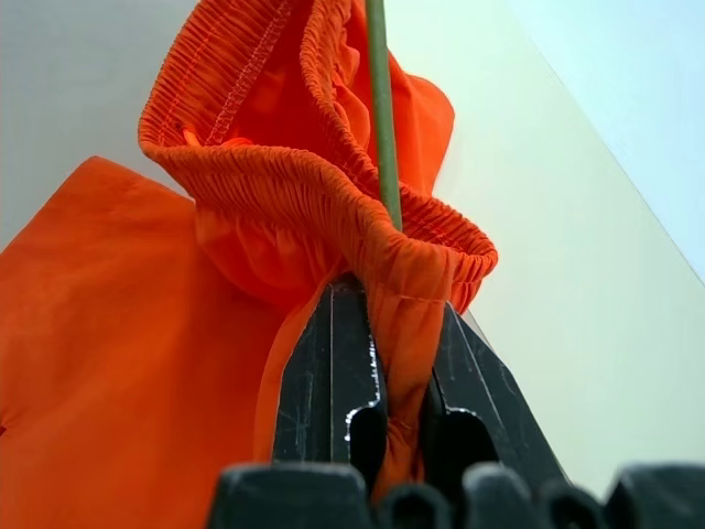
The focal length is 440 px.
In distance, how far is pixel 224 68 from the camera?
14.8cm

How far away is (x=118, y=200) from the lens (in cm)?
19.9

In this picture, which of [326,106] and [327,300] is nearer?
[327,300]

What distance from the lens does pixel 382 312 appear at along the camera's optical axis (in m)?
0.067

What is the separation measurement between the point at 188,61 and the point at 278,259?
0.075m

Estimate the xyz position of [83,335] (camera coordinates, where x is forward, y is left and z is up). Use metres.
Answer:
(0.176, 0.108, -0.030)

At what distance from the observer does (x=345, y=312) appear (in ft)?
0.230

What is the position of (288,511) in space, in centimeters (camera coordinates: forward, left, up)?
(4.7, 0.6, -2.7)

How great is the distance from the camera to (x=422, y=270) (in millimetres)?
63

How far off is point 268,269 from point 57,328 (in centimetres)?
10.4

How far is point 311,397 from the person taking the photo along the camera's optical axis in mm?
59

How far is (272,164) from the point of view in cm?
9.7

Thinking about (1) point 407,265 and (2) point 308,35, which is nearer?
(1) point 407,265

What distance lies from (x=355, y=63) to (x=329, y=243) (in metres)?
0.078

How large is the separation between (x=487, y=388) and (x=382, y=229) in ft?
0.090

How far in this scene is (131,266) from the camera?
0.191 m

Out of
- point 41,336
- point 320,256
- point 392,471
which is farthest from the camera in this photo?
point 41,336
